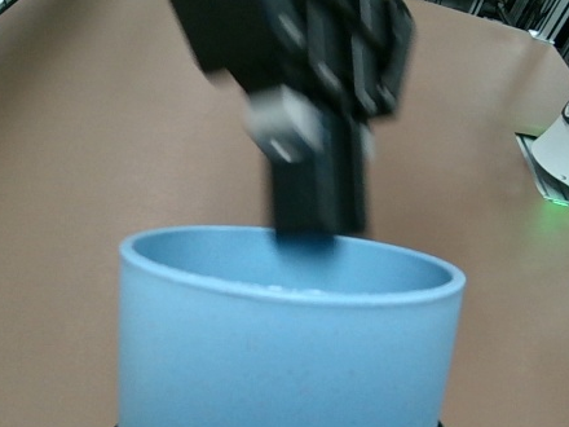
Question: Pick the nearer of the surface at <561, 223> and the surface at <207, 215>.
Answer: The surface at <207, 215> is closest.

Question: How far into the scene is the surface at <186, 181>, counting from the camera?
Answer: It's about 651 mm away.

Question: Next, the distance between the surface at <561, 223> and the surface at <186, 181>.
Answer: Just about 584 mm.

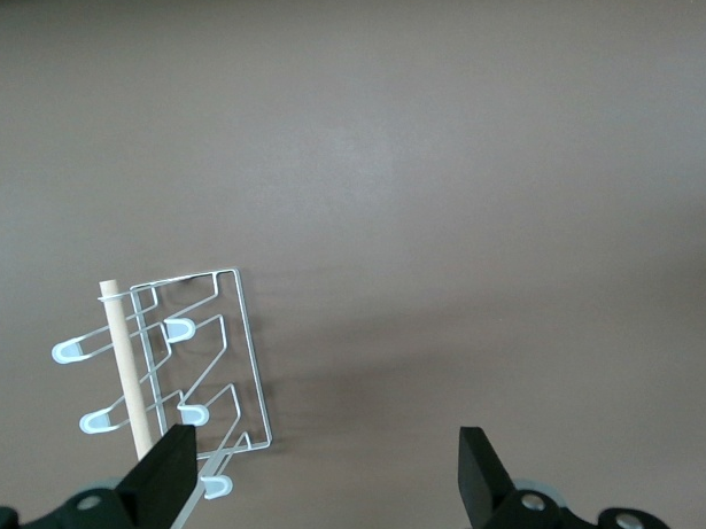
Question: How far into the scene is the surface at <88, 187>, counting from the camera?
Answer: It's about 528 mm away.

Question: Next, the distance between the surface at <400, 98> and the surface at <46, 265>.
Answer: Just about 468 mm.

